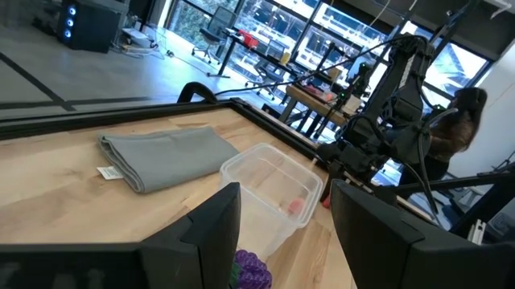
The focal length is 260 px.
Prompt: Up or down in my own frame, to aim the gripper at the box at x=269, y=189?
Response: Down.

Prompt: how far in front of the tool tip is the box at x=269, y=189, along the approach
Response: 31.8 cm.

